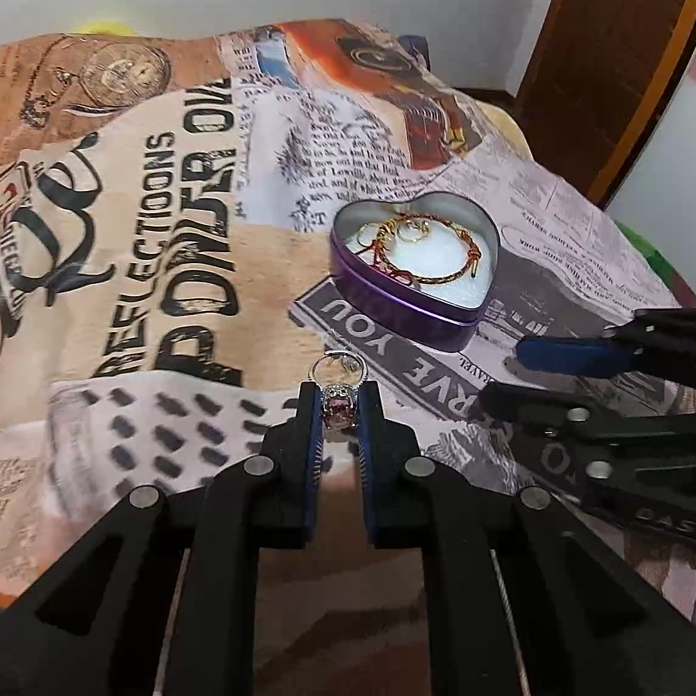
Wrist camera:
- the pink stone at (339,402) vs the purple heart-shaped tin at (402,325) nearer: pink stone
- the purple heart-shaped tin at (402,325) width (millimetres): 90
